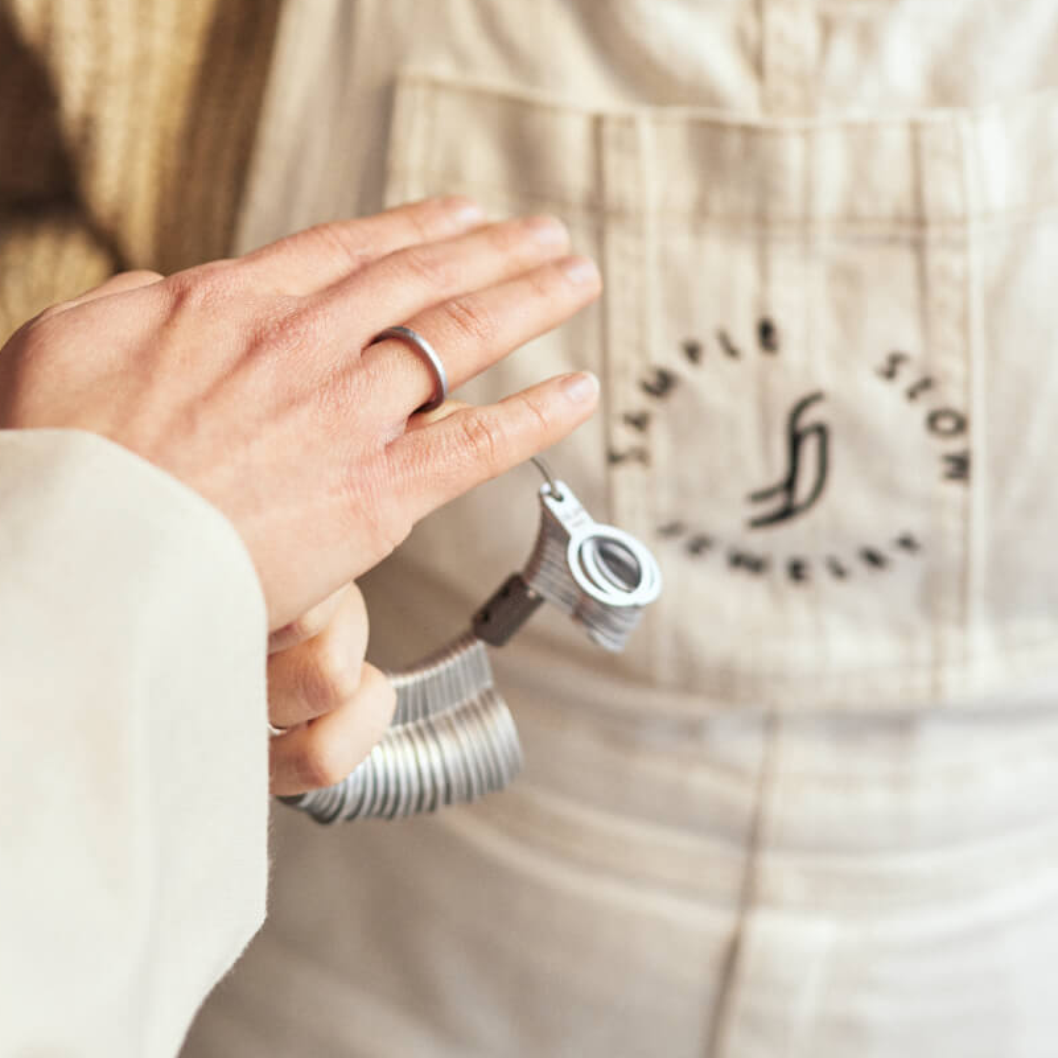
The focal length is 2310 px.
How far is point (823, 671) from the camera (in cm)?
62.5
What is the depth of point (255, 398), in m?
0.475
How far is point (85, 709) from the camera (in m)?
0.429
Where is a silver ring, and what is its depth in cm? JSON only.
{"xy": [425, 357], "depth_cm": 49.7}
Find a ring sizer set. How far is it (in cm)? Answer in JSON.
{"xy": [460, 676], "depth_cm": 52.5}
